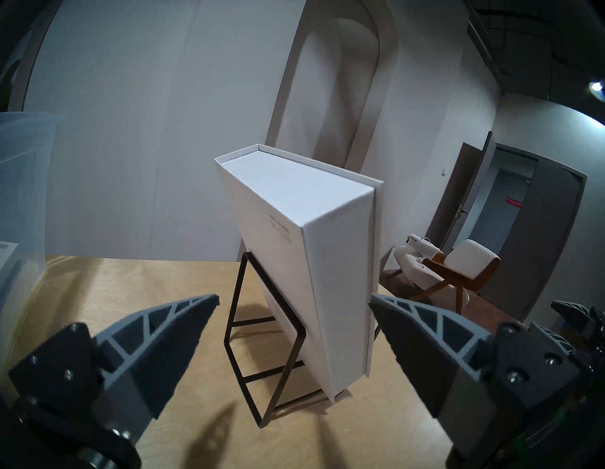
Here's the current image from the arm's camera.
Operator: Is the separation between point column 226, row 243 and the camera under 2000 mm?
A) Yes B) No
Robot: A)
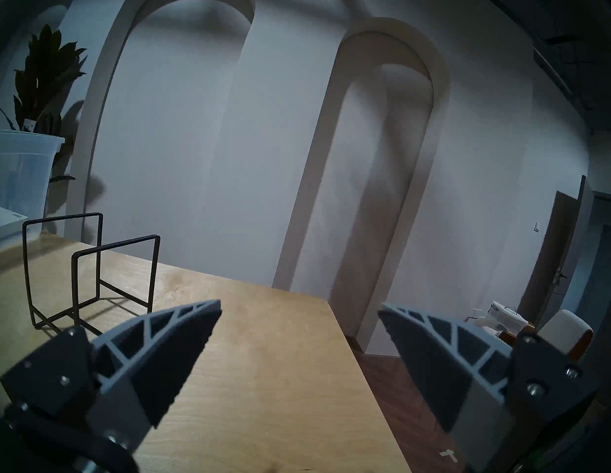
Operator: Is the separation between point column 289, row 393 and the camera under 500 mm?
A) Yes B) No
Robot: A)
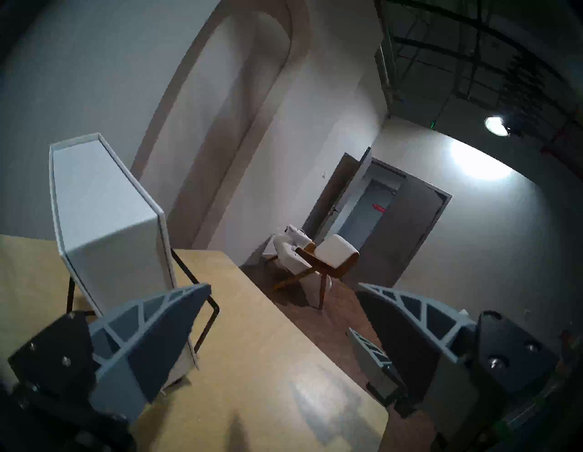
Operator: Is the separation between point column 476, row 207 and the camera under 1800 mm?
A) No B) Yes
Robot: A)
